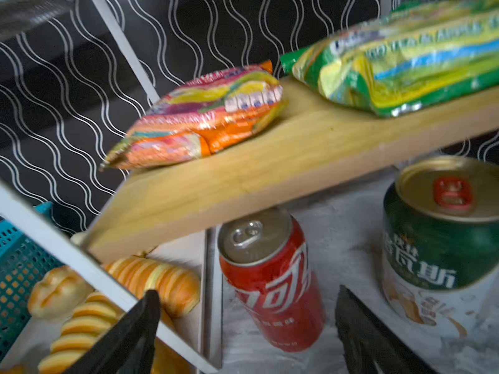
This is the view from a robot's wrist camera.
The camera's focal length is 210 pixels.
Q: Someone wants to drag the green packet at (430, 58) to the orange-red packet at (200, 119). Do they drag it right or left in the picture?
A: left
Q: Which way along the image's horizontal axis does the upright red can at (271, 278) need to go to meet the green packet at (430, 58)? Reply with left or right.
A: right
Q: To reach the orange-red packet at (200, 119), which way would the green can at (445, 232) need to slide across the image, right or left?
A: left
